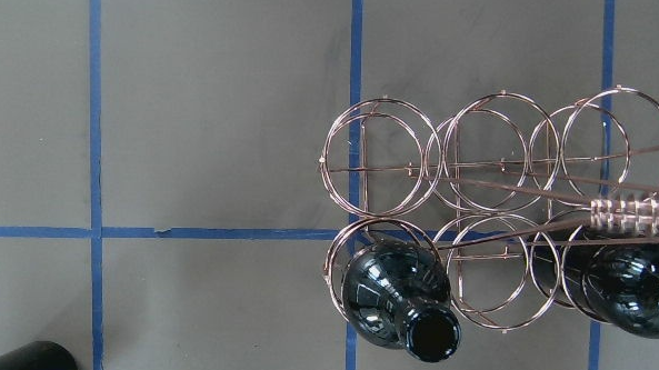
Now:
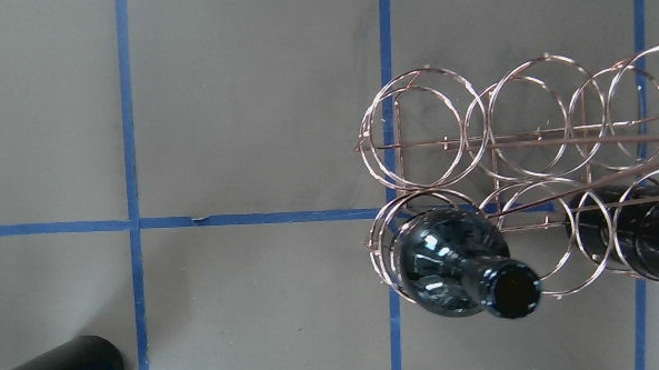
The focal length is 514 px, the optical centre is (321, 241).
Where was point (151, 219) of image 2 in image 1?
[114, 228]
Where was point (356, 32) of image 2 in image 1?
[326, 54]
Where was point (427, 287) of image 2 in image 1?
[367, 318]
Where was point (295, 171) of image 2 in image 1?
[259, 188]
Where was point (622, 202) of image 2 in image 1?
[571, 242]
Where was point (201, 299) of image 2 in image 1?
[159, 310]
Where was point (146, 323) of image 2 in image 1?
[102, 332]
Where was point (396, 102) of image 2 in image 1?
[363, 126]
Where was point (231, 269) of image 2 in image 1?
[190, 282]
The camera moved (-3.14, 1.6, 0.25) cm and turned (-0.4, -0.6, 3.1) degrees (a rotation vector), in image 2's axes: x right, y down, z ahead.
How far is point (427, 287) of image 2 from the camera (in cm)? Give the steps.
In image 1: (367, 318)
Lens distortion: small
With the camera's turn undone = (367, 318) rotated by (0.4, 0.6, -3.1) degrees = (376, 312)
Shift in x = 376 - 427 = -51 px
Pixels from centre = 376 - 321 = 55 px
Depth = (focal length * move right - pixels from centre * move ahead) / shift = (514 * (-3.14) - 55 * 0.25) / (-51) = (-1613.96 - 13.75) / (-51) = -1627.71 / (-51) = 31.9 cm
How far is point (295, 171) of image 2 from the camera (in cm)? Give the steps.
In image 1: (259, 188)
Lens distortion: small
With the camera's turn undone = (259, 188) rotated by (0.4, 0.6, -3.1) degrees = (262, 188)
Shift in x = 262 - 295 = -33 px
Pixels from centre = 262 - 321 = -59 px
Depth = (focal length * move right - pixels from centre * move ahead) / shift = (514 * (-3.14) - (-59) * 0.25) / (-33) = (-1613.96 - (-14.75)) / (-33) = -1599.21 / (-33) = 48.5 cm
